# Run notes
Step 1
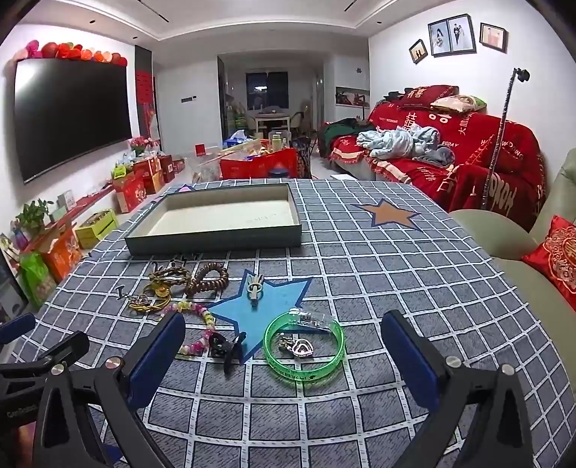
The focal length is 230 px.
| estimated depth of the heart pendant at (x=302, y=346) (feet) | 0.6 |
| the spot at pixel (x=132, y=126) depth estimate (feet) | 8.3 |
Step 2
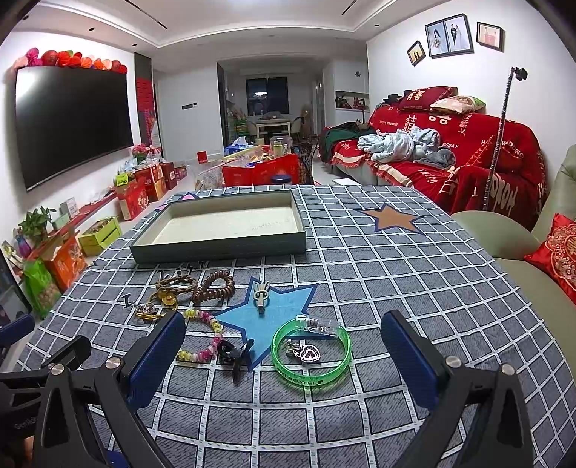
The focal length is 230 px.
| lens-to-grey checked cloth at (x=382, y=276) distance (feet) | 1.0 |
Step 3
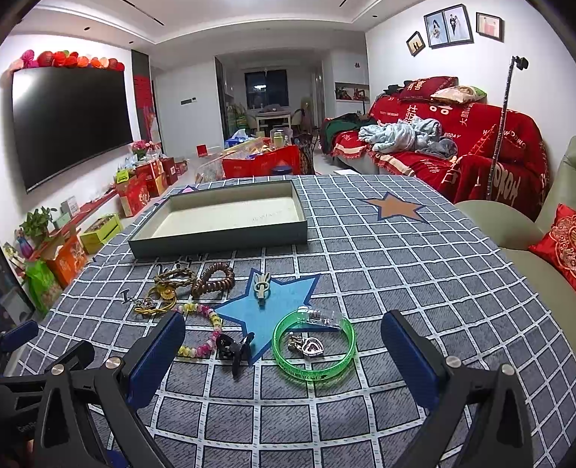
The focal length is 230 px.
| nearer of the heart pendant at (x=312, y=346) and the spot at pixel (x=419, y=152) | heart pendant at (x=312, y=346) |
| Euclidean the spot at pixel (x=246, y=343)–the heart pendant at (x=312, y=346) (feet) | 0.2 |
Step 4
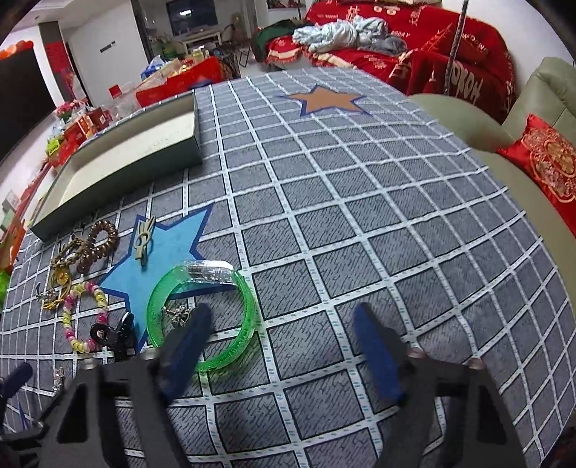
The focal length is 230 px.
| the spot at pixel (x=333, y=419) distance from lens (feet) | 0.3 |
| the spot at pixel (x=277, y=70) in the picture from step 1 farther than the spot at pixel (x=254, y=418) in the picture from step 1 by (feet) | 15.9 |
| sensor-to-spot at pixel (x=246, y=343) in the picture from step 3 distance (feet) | 0.6 |
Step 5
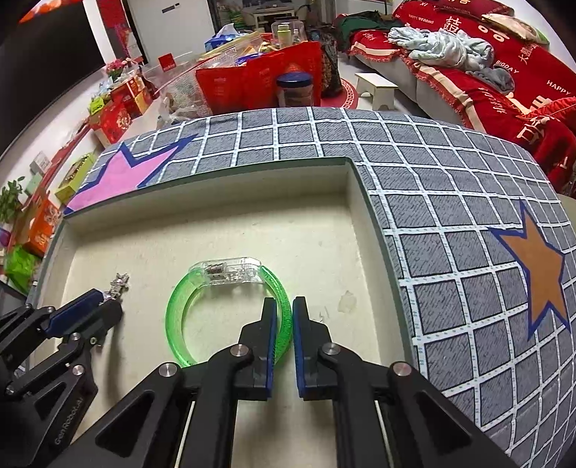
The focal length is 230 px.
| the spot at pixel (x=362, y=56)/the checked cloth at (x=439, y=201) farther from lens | spot at pixel (x=362, y=56) |
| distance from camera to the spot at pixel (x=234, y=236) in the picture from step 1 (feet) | 1.1 |
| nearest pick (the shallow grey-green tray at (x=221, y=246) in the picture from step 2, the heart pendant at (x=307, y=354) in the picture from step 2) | heart pendant |
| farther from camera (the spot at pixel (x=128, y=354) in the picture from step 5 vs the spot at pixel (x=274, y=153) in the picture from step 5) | spot at pixel (x=274, y=153) in the picture from step 5 |
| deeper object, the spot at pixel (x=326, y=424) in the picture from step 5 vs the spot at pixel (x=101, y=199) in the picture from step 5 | spot at pixel (x=101, y=199) in the picture from step 5 |
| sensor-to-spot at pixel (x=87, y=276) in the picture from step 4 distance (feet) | 0.5 |
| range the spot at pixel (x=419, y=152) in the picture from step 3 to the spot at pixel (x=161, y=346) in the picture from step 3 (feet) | 5.7 |
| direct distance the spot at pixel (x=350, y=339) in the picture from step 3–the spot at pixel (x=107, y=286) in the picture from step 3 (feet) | 1.1 |
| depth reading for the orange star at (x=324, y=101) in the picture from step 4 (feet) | 1.1 |
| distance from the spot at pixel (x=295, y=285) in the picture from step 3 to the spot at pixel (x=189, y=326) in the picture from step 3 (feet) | 0.4 |
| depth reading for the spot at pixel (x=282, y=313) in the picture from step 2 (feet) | 0.8 |
